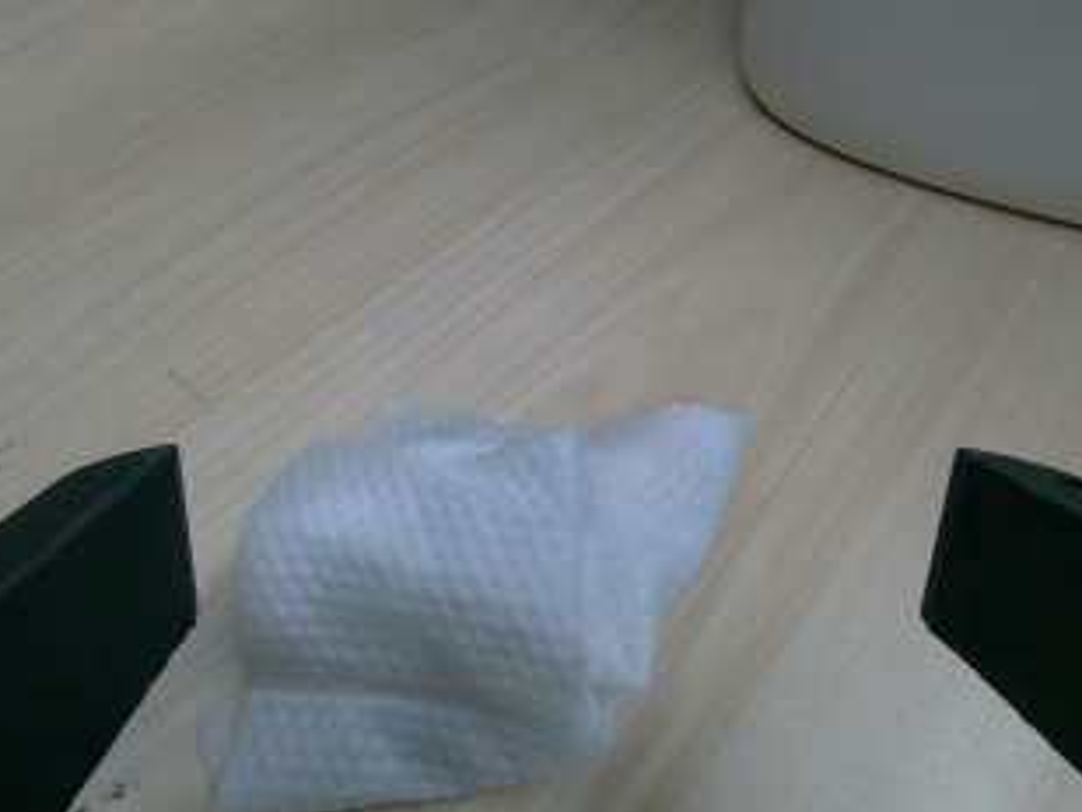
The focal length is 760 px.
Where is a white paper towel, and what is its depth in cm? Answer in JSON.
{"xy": [470, 551], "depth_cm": 12.3}
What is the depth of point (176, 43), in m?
0.27
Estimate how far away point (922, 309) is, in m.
0.20
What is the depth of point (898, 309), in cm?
20.3
